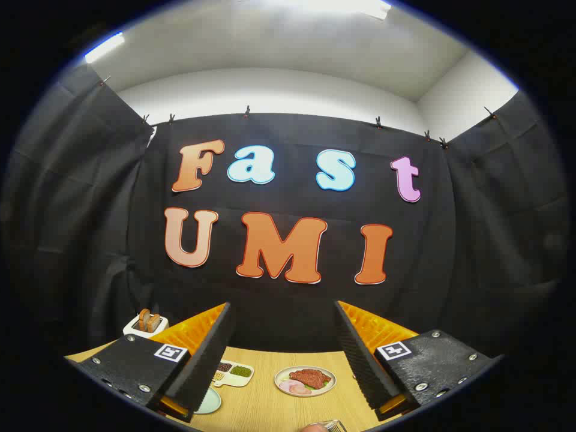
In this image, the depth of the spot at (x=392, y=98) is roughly 1316 millimeters.
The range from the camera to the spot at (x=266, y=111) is 1149 millimeters.
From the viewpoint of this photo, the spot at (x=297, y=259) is 792 millimeters away.
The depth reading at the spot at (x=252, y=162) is 894 millimeters.
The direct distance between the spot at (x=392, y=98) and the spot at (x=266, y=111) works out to 1223 millimeters.
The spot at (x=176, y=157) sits 935 millimeters from the camera.
